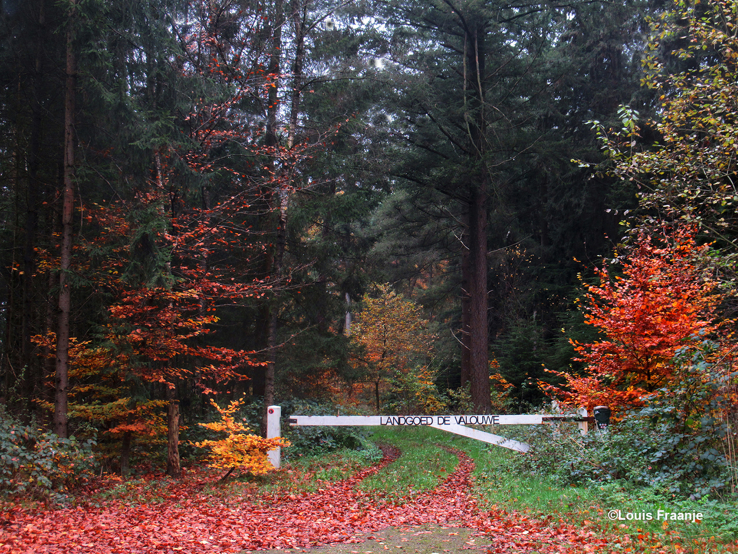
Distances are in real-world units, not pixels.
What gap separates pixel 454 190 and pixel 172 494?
1251 cm

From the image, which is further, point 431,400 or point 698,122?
point 431,400

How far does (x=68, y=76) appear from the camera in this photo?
9.87 metres

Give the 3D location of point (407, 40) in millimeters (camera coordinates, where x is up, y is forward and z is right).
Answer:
(7431, 16525, 1213)

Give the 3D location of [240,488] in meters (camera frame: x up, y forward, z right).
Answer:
(-3.39, 8.43, -2.06)

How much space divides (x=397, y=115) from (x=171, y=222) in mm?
9277

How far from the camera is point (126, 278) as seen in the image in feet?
31.3

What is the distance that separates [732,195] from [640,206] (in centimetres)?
165

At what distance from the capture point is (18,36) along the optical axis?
11.1 meters

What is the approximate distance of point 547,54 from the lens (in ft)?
64.0

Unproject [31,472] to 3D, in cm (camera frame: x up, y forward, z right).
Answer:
(-273, 736, -471)

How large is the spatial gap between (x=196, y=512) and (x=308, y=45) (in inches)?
462

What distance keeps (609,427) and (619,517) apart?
9.25ft

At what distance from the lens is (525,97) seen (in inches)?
780

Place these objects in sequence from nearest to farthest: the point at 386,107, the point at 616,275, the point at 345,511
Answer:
the point at 345,511
the point at 616,275
the point at 386,107

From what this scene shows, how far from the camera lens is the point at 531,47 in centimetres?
1755

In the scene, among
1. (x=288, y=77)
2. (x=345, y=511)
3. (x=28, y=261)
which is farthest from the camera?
(x=288, y=77)

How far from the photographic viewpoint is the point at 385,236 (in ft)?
71.8

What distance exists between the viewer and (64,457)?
829 centimetres

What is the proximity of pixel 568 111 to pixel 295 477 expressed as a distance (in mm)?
18590

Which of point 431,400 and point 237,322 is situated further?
point 431,400

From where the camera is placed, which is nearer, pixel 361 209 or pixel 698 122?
pixel 698 122

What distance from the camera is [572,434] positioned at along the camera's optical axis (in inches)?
336
